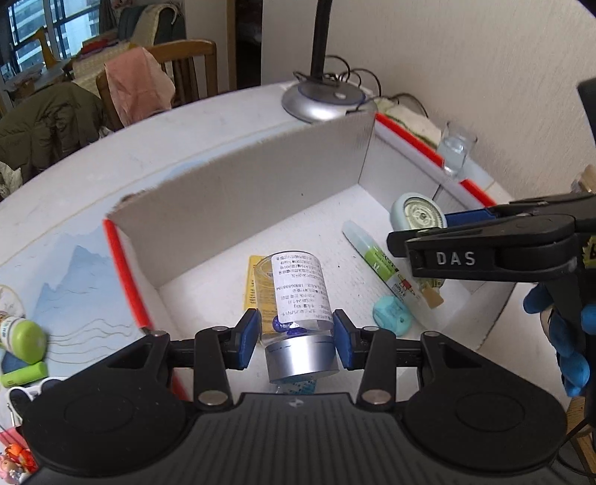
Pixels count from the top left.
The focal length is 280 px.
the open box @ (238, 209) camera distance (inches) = 9.8
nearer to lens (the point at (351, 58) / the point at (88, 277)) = point at (88, 277)
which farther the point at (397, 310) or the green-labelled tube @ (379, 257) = green-labelled tube @ (379, 257)
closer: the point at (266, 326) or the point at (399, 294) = point at (266, 326)
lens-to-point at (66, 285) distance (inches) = 9.4
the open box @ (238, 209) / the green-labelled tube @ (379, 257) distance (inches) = 5.6
